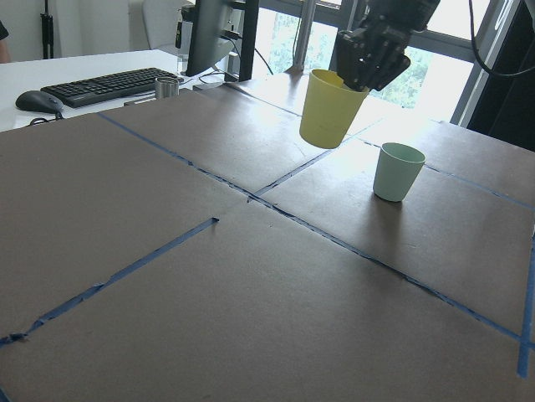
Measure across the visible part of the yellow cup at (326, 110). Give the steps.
Actual size ~ 7.7 cm
Endpoints: (305, 98), (350, 123)
Size in the image = sqrt((350 - 305)**2 + (123 - 98)**2) = 51 px
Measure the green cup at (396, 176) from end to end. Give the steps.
Actual size ~ 10.2 cm
Endpoints: (390, 200), (405, 145)
Size in the image = sqrt((405 - 390)**2 + (200 - 145)**2) = 57 px
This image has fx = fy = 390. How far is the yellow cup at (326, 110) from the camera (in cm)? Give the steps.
Depth = focal length * actual size / size in the image = 390 * 7.7 / 51 = 58.9 cm
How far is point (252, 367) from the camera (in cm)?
36.0
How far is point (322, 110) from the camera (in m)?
0.578
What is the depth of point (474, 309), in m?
0.479
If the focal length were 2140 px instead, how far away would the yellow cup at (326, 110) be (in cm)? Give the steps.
Depth = focal length * actual size / size in the image = 2140 * 7.7 / 51 = 323.1 cm
